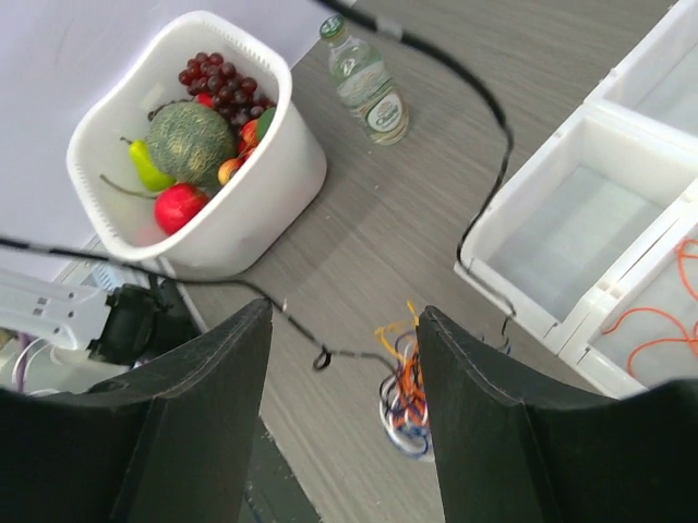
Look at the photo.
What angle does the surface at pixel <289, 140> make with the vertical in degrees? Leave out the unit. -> 15
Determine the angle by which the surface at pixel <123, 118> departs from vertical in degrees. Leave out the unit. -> 10
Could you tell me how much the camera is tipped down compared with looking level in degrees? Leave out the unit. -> 57
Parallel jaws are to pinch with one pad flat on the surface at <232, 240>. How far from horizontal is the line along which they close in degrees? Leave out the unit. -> 10
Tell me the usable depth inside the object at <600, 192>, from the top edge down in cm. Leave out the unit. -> 7.7
